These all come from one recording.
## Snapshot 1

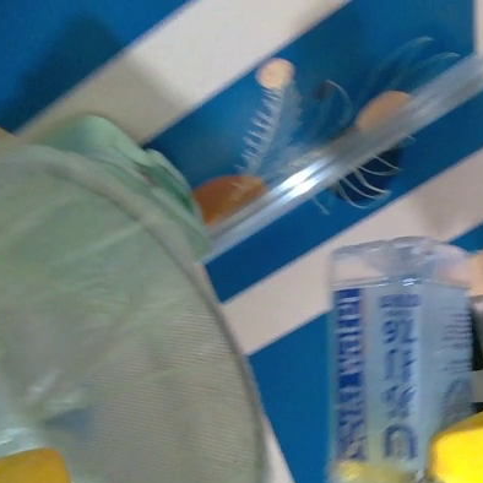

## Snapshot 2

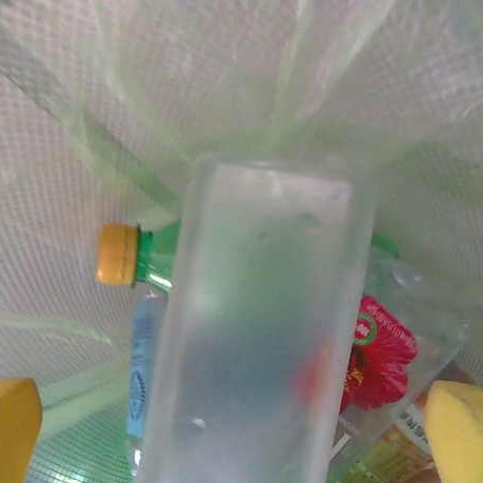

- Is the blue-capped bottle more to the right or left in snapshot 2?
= left
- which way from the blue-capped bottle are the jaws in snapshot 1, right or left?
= left
